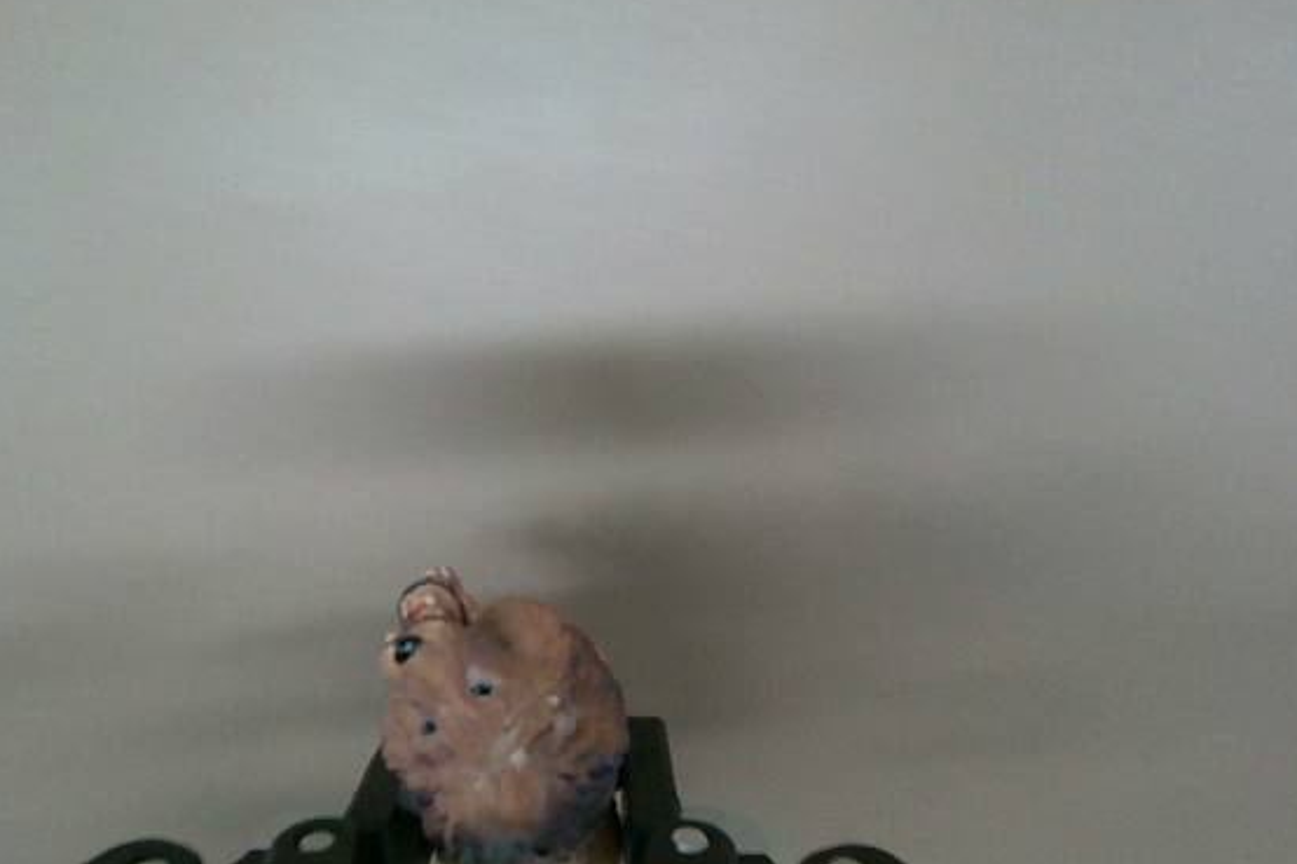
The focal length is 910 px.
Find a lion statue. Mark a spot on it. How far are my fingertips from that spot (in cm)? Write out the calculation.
Where the fingertips would meet: at (526, 770), depth ≈ 16.4 cm
Lion statue: at (504, 759), depth ≈ 12.2 cm
Ahead = object depth - fingertip depth = 12.2 - 16.4 = -4.2 cm
Right of the fingertips ≈ 0.0 cm
Down from the fingertips ≈ -1.7 cm
Distance = sqrt(ahead^2 + right^2 + down^2) = sqrt((-4.2)^2 + 0.0^2 + (-1.7)^2) = 4.5 cm
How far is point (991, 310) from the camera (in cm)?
24.2
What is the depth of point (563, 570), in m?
0.256
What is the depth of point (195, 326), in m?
0.242
